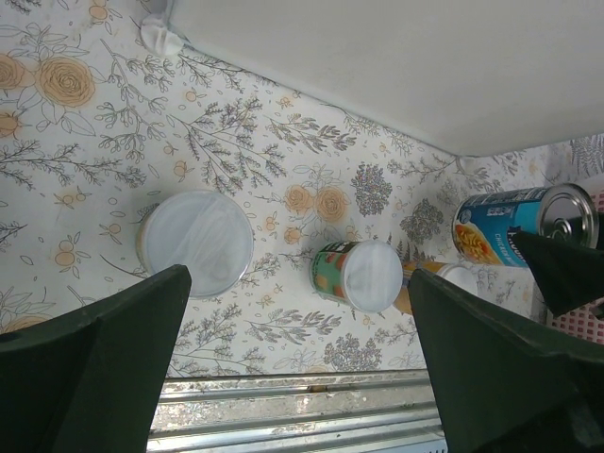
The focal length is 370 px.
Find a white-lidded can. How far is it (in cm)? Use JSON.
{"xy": [198, 230], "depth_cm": 24.7}
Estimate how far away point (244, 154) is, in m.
0.354
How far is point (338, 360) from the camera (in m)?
0.402
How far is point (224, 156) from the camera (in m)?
0.345
